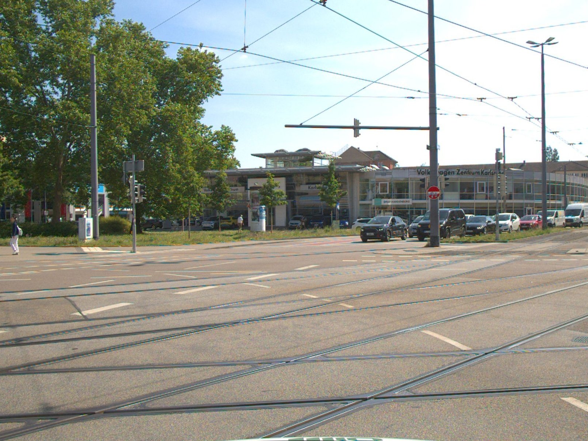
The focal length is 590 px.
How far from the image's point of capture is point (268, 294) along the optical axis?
1210 cm

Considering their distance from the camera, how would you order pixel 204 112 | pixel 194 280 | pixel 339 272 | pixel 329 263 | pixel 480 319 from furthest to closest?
pixel 204 112 > pixel 329 263 > pixel 339 272 > pixel 194 280 > pixel 480 319

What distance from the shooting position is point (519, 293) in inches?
456

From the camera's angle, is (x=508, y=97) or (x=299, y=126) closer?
(x=508, y=97)

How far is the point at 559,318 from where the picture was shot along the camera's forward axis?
8.89 metres

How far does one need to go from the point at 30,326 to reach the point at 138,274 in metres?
7.70

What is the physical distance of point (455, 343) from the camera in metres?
7.14

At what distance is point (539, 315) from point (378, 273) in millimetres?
7141

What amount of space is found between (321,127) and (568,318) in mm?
22847

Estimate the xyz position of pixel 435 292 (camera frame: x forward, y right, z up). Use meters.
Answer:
(11.88, 2.84, -1.38)

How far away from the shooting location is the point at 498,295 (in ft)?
37.8

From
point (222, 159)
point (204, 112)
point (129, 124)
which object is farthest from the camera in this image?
point (204, 112)

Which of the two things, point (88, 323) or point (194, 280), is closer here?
point (88, 323)

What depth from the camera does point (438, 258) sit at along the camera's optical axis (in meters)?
20.9

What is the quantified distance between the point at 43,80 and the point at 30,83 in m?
2.28

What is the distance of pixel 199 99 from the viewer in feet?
186

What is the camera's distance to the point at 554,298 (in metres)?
11.0

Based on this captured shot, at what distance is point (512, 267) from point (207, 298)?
9947 mm

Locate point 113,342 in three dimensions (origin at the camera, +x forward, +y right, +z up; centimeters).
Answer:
(764, -231, -148)

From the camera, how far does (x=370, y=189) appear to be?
7862 cm

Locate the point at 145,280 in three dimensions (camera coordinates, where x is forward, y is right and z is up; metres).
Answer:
(14.94, -3.73, -1.44)

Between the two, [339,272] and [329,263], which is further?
[329,263]

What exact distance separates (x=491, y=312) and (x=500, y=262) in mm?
9897
